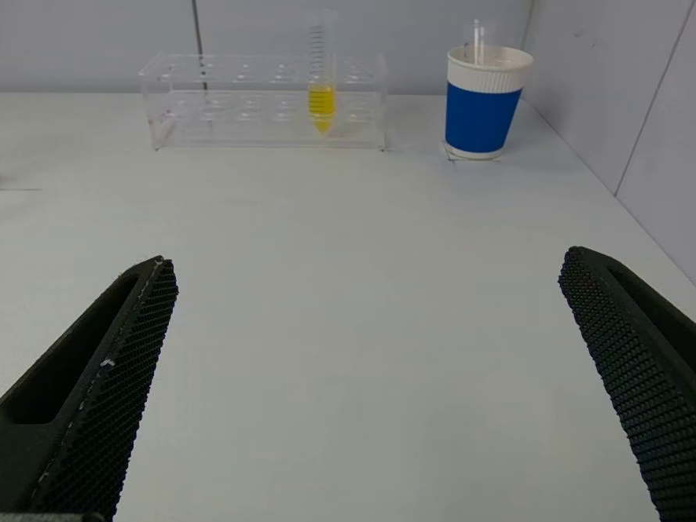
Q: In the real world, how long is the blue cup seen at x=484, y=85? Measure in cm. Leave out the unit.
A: 10.7
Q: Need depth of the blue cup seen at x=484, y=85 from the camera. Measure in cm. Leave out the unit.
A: 45.3
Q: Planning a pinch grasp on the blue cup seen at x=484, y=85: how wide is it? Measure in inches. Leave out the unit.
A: 2.5
